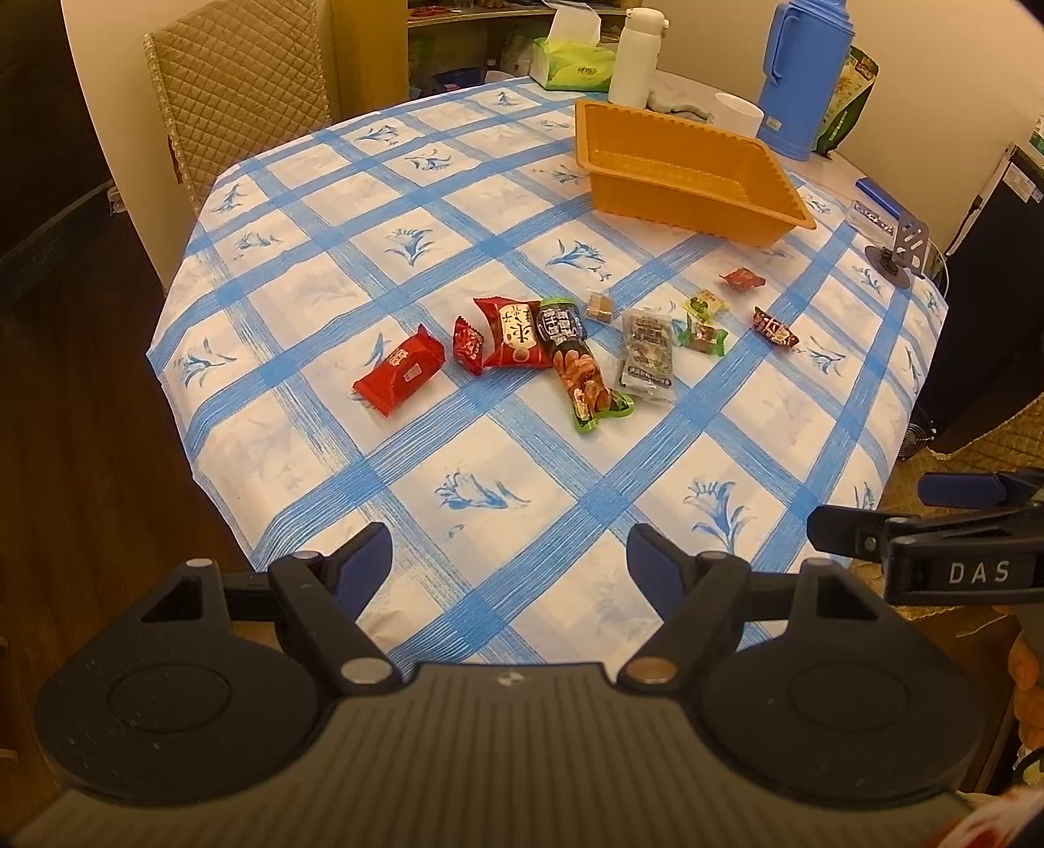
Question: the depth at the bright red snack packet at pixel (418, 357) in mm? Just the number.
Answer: 332

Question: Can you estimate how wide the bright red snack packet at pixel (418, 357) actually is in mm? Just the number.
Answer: 31

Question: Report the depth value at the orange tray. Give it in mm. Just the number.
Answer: 571

